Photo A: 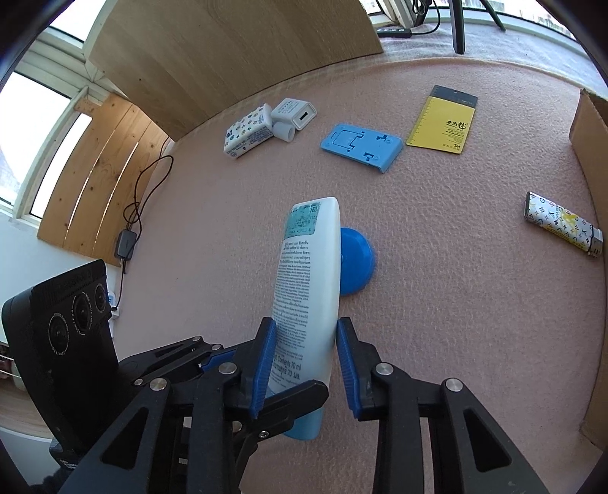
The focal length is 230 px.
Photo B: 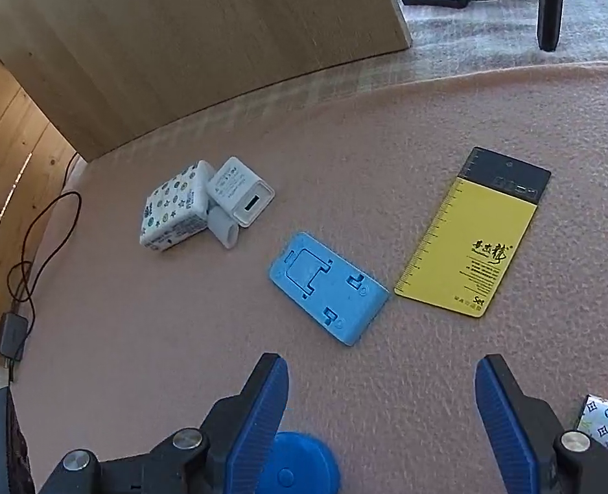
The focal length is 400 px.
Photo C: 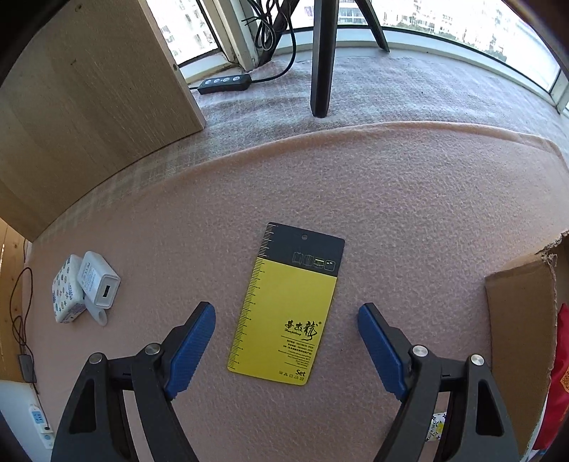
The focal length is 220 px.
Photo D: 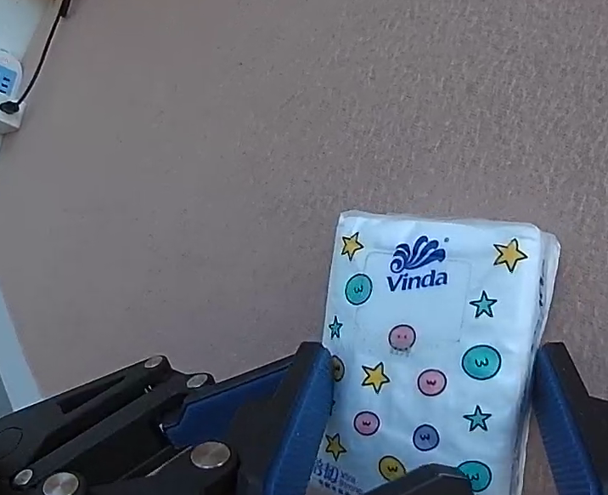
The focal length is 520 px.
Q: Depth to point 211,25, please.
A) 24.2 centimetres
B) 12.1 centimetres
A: A) 24.2 centimetres
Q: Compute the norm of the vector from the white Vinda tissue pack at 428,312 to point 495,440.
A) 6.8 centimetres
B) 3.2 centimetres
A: B) 3.2 centimetres
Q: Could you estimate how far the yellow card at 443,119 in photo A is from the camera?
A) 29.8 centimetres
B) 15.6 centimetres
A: B) 15.6 centimetres
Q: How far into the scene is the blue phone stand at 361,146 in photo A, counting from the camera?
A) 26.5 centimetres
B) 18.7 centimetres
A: B) 18.7 centimetres
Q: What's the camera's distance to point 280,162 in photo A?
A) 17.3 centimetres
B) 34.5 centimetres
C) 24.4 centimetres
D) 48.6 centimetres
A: C) 24.4 centimetres
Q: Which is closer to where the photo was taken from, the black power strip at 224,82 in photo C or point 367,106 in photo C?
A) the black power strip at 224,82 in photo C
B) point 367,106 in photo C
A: B) point 367,106 in photo C
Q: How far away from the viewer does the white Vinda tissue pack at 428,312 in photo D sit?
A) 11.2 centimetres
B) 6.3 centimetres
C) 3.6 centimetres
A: A) 11.2 centimetres
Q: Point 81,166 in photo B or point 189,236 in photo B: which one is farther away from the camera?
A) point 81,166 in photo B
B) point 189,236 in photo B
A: A) point 81,166 in photo B
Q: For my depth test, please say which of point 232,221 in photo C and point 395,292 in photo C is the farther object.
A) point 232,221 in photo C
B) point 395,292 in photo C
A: A) point 232,221 in photo C
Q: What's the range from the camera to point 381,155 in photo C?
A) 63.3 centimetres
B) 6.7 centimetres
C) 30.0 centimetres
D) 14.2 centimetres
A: D) 14.2 centimetres
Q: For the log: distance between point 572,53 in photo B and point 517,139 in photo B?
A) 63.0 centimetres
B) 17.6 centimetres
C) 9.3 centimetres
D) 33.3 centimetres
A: C) 9.3 centimetres
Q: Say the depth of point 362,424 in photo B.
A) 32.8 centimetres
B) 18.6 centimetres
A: B) 18.6 centimetres
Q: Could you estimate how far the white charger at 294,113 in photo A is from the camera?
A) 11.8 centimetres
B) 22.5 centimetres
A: B) 22.5 centimetres
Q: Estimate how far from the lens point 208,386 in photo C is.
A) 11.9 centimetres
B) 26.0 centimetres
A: A) 11.9 centimetres
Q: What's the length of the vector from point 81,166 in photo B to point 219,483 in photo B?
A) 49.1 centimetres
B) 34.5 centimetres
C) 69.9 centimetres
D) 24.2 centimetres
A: C) 69.9 centimetres
